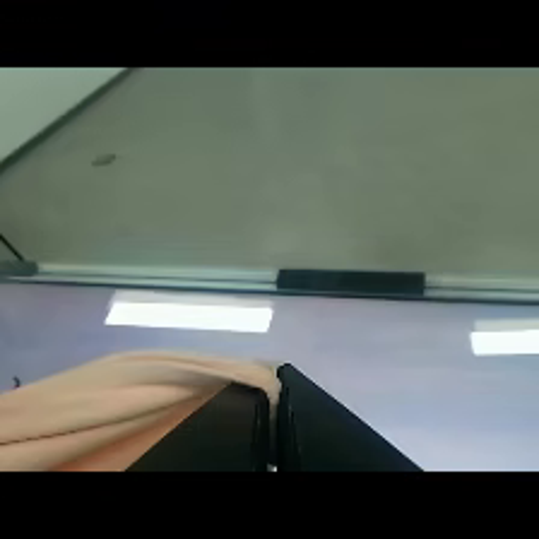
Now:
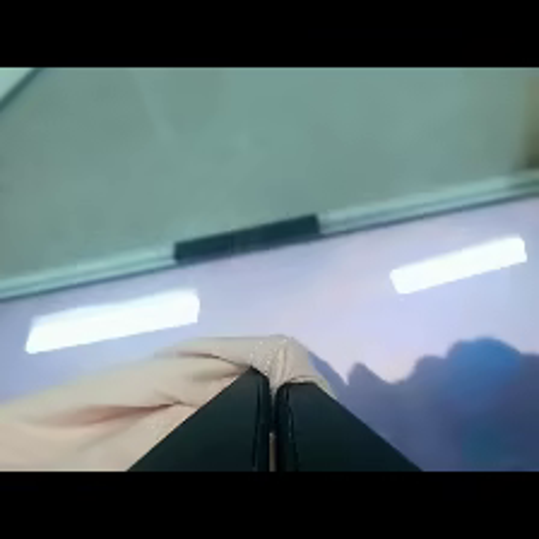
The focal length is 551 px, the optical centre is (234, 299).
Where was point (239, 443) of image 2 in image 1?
on the gripper
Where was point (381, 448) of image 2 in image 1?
on the gripper
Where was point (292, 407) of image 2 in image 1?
on the gripper
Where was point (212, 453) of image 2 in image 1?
on the gripper
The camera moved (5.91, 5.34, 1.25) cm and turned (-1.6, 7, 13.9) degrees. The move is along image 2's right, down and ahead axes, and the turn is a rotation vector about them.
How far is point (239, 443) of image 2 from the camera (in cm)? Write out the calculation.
Match in image 1: it moves with the camera, so can't triangulate
Depth: about 11.2 cm
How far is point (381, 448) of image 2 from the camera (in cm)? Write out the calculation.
Match in image 1: it moves with the camera, so can't triangulate
Depth: about 10.7 cm
